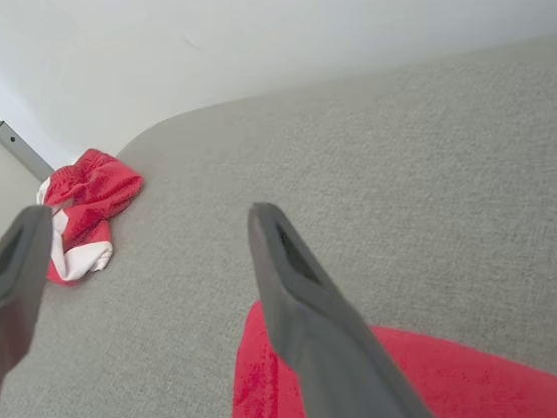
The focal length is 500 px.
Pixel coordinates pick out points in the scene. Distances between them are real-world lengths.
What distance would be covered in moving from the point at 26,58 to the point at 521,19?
778 mm

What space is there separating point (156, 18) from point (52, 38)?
0.25 m

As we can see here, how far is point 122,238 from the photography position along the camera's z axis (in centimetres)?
41.6

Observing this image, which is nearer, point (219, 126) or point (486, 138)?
point (486, 138)

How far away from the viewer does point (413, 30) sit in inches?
20.54

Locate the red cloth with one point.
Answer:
(481,408)

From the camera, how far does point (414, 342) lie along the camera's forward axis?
0.19 metres

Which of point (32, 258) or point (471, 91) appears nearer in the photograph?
point (32, 258)

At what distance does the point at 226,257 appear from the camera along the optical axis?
1.060ft

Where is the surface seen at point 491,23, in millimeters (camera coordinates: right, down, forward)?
(191, -171, 487)

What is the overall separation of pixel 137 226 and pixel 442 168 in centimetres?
24.4

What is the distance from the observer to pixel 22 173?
1016mm

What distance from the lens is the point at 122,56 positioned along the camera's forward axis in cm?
73.3

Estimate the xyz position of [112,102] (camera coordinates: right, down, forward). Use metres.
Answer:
(-0.293, -0.190, 0.837)

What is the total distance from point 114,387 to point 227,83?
1.593ft

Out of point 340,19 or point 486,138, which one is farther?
point 340,19

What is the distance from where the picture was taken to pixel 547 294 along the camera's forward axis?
0.22 m

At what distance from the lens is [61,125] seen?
0.97 metres
